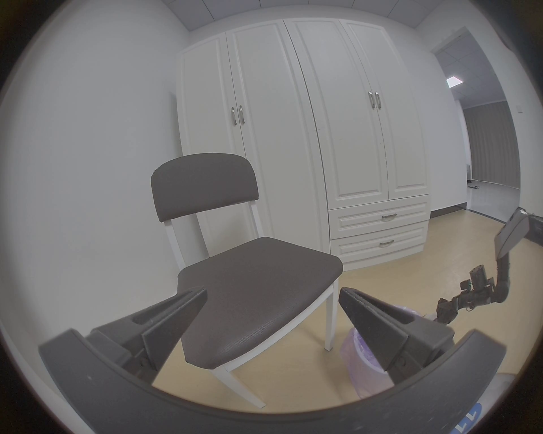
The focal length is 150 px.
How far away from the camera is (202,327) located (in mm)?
203

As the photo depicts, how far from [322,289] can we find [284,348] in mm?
455

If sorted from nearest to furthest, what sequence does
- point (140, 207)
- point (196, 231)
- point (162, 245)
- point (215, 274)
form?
point (215, 274), point (140, 207), point (162, 245), point (196, 231)

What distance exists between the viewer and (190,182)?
44.6 centimetres

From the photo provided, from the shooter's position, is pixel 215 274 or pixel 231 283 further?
pixel 215 274

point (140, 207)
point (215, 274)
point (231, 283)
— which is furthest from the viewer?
point (140, 207)

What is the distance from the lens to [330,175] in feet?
2.444

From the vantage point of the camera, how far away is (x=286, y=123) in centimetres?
69.3

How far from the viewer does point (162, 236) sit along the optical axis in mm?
796

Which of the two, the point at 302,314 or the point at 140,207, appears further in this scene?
the point at 140,207

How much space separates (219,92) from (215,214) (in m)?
0.739

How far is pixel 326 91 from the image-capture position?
2.029 ft

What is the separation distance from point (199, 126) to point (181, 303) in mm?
965

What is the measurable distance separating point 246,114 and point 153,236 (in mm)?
888

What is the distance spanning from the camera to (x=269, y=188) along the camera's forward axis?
0.794 meters

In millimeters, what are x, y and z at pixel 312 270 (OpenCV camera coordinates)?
(95, 123, 323)

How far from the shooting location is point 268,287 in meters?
0.293

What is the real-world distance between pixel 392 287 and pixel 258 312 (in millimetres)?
849

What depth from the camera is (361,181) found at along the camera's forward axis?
733 mm

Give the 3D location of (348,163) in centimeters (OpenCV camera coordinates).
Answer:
(41.8, -29.8, 71.7)

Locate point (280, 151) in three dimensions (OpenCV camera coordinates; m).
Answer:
(0.046, -0.354, 0.736)

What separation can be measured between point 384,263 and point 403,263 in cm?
14.2

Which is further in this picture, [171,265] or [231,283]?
[171,265]
